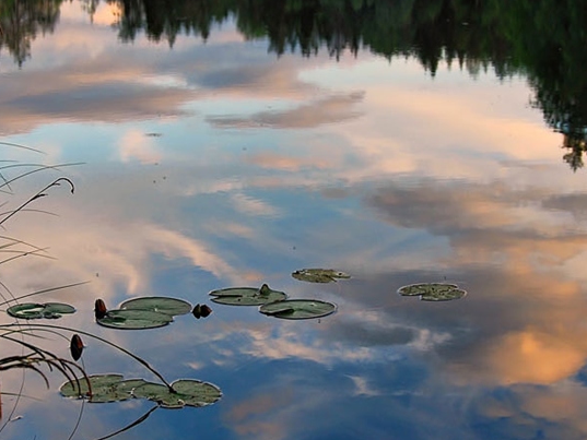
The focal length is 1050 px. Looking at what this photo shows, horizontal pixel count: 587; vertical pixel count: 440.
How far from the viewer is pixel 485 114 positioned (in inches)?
449

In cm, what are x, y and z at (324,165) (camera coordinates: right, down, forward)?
(25, -44, 854)

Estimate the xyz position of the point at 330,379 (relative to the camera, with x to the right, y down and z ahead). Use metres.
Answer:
(0.15, 0.66, 4.35)

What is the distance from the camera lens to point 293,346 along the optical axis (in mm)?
4652

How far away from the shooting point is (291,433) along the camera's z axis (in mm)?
3874

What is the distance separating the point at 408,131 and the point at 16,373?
21.1 ft

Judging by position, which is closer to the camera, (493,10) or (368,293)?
(368,293)

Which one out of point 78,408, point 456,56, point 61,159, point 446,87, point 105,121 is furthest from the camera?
point 456,56

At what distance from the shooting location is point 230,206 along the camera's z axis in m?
7.16

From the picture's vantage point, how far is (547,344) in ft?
15.8

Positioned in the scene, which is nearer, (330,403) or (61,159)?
(330,403)

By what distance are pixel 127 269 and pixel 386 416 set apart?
216 centimetres

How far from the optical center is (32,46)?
1590cm

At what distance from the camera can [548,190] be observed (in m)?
7.94

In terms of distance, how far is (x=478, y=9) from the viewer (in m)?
23.3

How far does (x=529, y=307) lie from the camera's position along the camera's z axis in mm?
5319

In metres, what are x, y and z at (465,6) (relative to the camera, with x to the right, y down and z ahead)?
(3.91, -4.88, 24.29)

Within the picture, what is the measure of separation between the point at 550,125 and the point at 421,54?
568 cm

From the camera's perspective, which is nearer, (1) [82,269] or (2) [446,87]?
(1) [82,269]

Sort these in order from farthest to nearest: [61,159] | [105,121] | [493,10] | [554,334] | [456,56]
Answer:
[493,10] → [456,56] → [105,121] → [61,159] → [554,334]

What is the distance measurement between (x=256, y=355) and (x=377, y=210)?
2.81 meters

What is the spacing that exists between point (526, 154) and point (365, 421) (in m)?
5.79

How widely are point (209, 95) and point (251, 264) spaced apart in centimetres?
664
